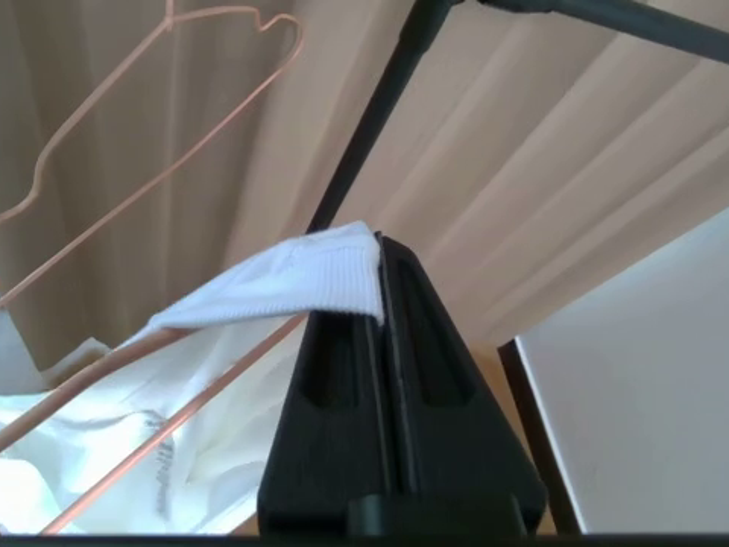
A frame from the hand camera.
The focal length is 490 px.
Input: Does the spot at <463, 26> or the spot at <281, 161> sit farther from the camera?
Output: The spot at <281, 161>
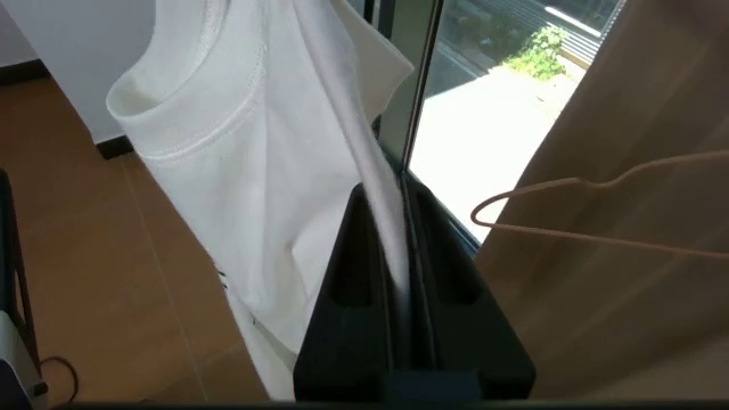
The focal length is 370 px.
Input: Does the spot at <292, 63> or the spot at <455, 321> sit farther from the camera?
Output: The spot at <292, 63>
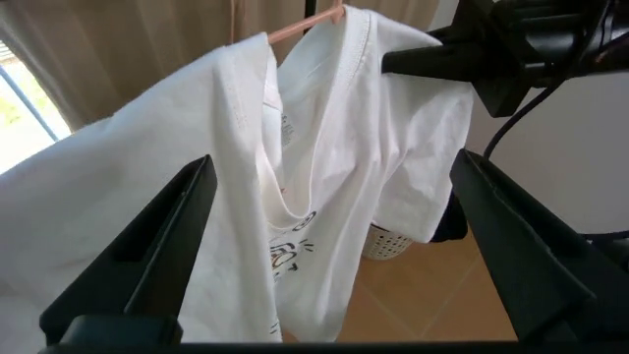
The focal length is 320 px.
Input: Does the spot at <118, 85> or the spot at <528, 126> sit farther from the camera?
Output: The spot at <528, 126>
